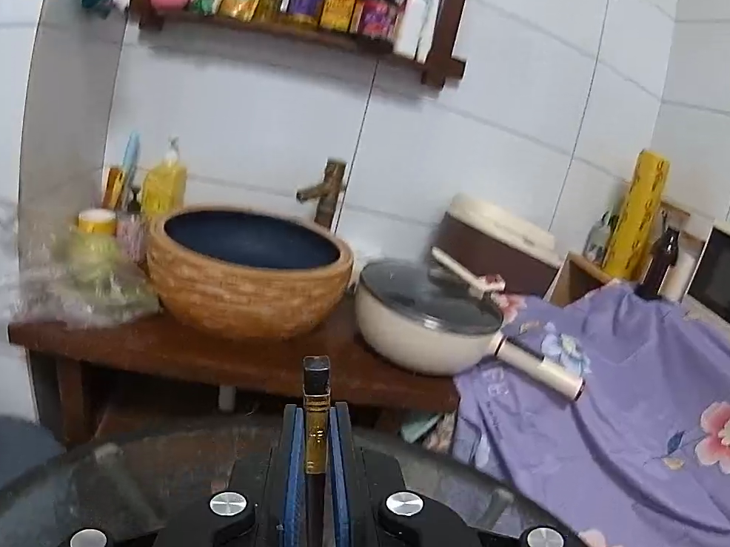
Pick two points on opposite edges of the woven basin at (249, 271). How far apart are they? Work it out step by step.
True span ~ 35.0 cm
Edge pixels: (145, 259), (343, 292)
Apparent span = sqrt((343 - 145)**2 + (292 - 259)**2) = 201 px
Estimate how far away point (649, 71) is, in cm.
97.3
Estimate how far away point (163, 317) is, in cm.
77.4
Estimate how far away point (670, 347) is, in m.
0.776
